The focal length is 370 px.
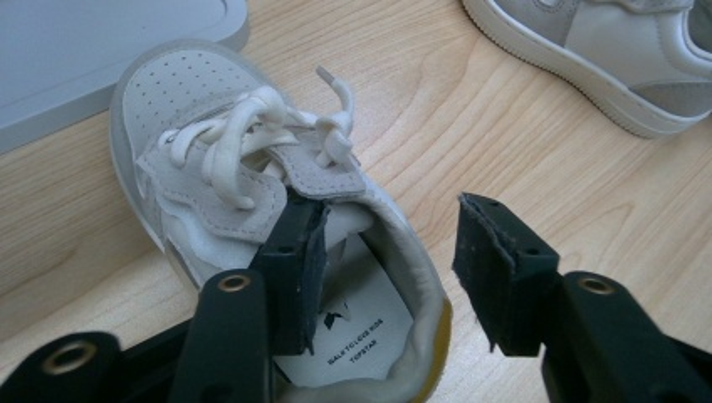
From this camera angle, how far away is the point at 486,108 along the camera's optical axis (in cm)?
20.2

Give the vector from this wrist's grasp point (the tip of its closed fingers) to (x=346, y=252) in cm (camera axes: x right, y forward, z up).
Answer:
(-1.3, 1.9, -1.1)

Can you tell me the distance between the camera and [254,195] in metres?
0.083

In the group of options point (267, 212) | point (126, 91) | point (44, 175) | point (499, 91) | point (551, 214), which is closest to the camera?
point (267, 212)

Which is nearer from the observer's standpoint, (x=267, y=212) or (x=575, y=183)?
(x=267, y=212)

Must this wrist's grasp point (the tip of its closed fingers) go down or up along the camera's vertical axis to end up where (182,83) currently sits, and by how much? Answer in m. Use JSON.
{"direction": "up", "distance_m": 0.050}

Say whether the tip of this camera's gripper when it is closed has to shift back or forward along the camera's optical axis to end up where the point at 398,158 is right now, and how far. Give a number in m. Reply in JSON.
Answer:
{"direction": "forward", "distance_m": 0.068}

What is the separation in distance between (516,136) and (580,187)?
44 millimetres

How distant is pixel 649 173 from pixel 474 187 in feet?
0.371

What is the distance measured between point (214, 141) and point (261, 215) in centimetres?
2.5

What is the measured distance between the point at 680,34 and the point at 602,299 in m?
0.189

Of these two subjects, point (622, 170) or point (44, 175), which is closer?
point (44, 175)

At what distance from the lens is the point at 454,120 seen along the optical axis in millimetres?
196

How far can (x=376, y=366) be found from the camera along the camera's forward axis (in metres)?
0.126

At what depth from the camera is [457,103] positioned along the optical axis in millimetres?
200

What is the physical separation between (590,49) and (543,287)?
0.616 feet

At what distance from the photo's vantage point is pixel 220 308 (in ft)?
0.199

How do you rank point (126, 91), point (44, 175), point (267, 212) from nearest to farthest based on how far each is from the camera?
point (267, 212)
point (126, 91)
point (44, 175)

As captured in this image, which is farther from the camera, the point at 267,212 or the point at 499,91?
the point at 499,91

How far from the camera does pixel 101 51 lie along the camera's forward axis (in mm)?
161

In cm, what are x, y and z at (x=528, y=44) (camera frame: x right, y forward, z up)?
(10.2, 21.5, 9.3)

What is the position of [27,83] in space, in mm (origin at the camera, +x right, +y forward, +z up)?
(-137, 151, 49)

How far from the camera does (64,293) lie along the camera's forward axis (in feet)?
0.447

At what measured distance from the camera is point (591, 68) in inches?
8.09

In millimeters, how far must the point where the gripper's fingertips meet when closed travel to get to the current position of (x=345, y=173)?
35

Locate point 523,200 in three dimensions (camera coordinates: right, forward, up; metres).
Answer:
(0.086, 0.187, 0.001)
